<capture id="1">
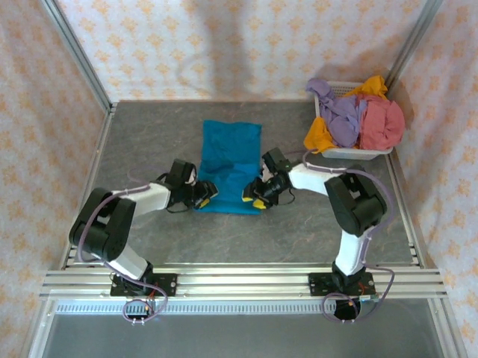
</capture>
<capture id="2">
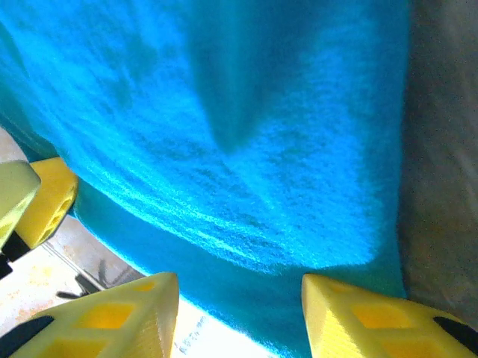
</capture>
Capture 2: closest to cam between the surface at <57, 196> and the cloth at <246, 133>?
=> The cloth at <246, 133> is in front.
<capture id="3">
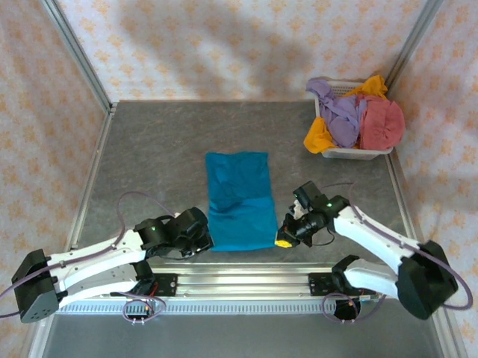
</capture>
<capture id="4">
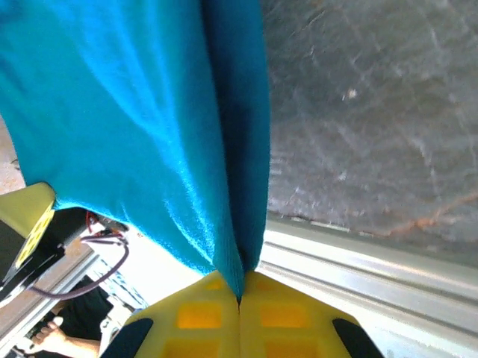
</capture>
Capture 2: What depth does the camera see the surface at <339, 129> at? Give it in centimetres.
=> Maybe 6.2 cm.
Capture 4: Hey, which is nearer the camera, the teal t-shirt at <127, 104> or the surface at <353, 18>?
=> The surface at <353, 18> is in front.
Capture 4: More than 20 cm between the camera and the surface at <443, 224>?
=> No
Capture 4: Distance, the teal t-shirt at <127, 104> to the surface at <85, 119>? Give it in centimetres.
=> Best guess: 5.0 cm.
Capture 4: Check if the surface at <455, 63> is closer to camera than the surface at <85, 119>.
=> Yes
